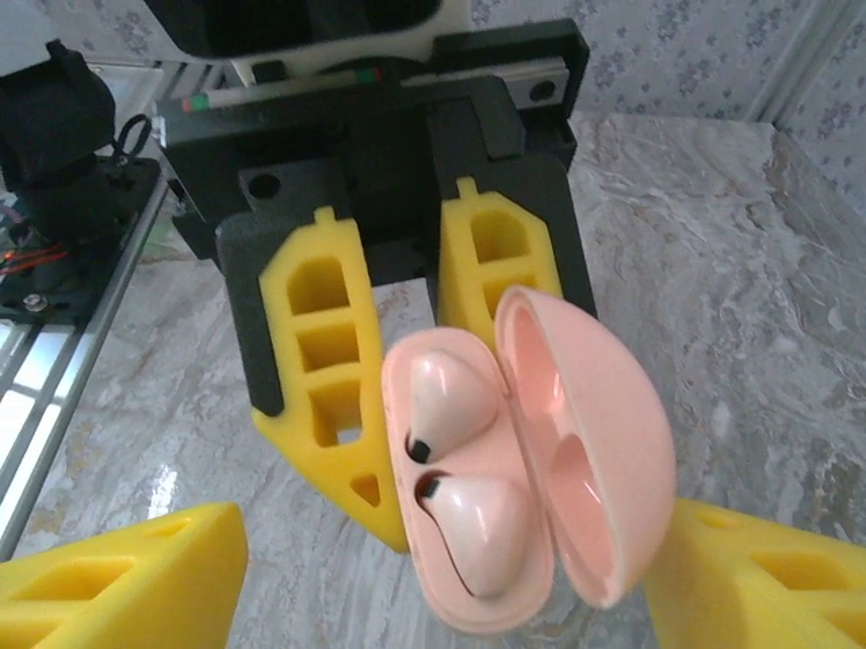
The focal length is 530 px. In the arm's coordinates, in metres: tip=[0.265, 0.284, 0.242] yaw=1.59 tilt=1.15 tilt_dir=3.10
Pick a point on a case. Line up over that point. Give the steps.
Case: at (467, 467)
Spot straight below the gripper: (440, 525)
Offset right in the picture ≈ 0.002 m
Offset up in the picture ≈ 0.002 m
Picture right, in the arm's axes = (cos(yaw), sin(yaw)) = (cos(1.59), sin(1.59)) = (-0.019, 1.000)
Picture up, in the arm's axes = (-sin(yaw), cos(yaw)) = (-1.000, -0.019)
Move = offset right × picture right + offset up × picture up = 0.002 × (-0.019, 1.000) + 0.002 × (-1.000, -0.019) = (-0.002, 0.002) m
Target = tip + move = (0.265, 0.284) + (-0.002, 0.002) = (0.263, 0.286) m
Distance to move = √((-0.002)² + 0.002²) = 0.003 m
Lined up already (within 0.02 m)? 0.003 < 0.02, so yes
